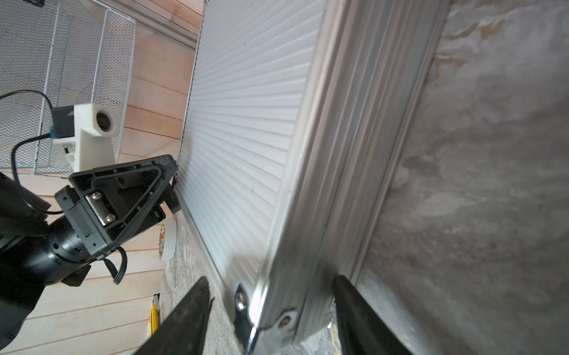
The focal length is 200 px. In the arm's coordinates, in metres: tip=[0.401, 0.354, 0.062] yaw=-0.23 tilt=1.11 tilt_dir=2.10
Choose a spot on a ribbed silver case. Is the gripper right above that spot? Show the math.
Ribbed silver case: at (309, 77)
Spot straight below the gripper: (274, 288)
Error right in the image ≈ 0.047 m
Error up in the image ≈ 0.070 m
Image right, in the arm's axes = (cos(yaw), sin(yaw)) = (cos(-0.23), sin(-0.23)) = (0.974, -0.228)
Image up, in the arm's axes = (-sin(yaw), cos(yaw)) = (0.228, 0.974)
Move = error right · image right + error up · image up = 0.047 · (0.974, -0.228) + 0.070 · (0.228, 0.974) = (0.062, 0.057) m
New position = tip + move = (0.401, 0.354) + (0.062, 0.057) = (0.463, 0.411) m
Length of the move = √(0.062² + 0.057²) = 0.084 m
Lined up (within 0.02 m)? 0.084 ≥ 0.02, so no
